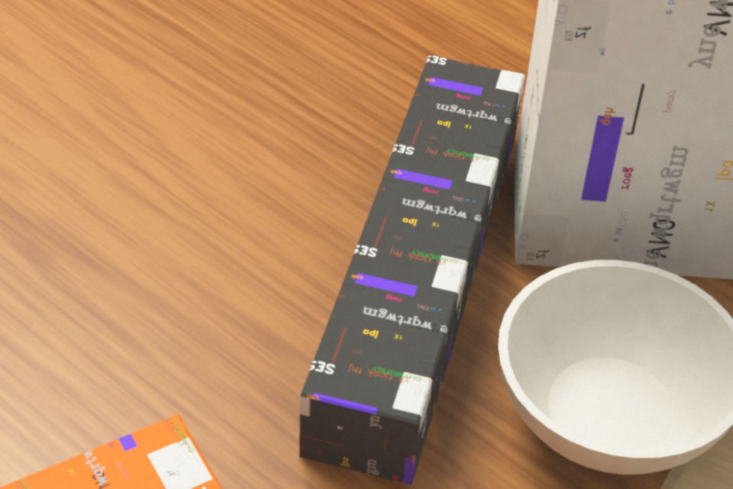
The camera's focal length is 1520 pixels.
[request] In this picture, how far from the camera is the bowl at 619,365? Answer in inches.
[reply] 22 in
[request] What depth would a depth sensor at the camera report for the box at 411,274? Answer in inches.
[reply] 21 in
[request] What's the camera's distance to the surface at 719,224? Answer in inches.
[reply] 22 in
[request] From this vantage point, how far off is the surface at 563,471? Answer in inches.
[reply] 21 in
